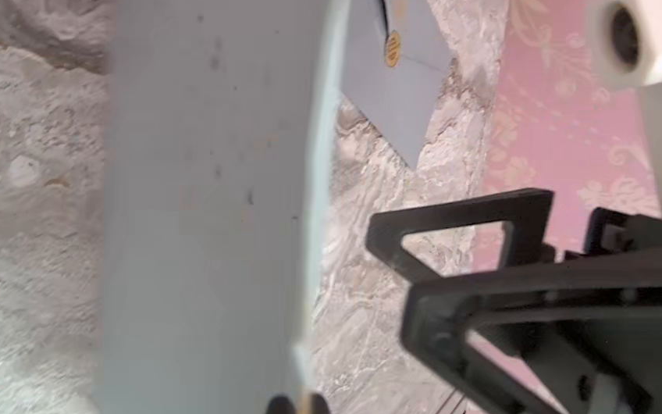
1. Estimate the true distance between the spot at pixel <518, 293> and the spot at pixel <333, 343>. Roughly is fine.
It comes to 11 inches.
2. Estimate the true distance between the spot at pixel <439, 25> and the spot at pixel <612, 291>. Roughly is fine.
It comes to 14 inches.
3. Estimate the true distance between the spot at pixel <631, 177> and the spot at pixel <108, 71>. Roughly is fine.
It comes to 25 inches.
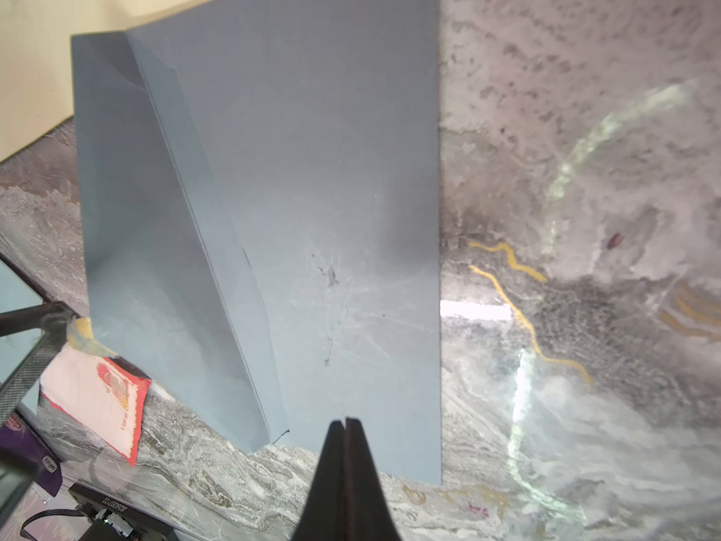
4. Estimate the true distance between the spot at pixel <589, 356> and the spot at pixel <454, 20>. Roughly is fine.
It comes to 5 inches.
5. Estimate the true distance between the spot at pixel <226, 253> and the spot at pixel <273, 370>. Roughly is fine.
It comes to 3 inches.
6. Estimate the true distance between the spot at pixel <643, 170> and the spot at pixel <57, 132>. Roughly is fine.
It comes to 10 inches.
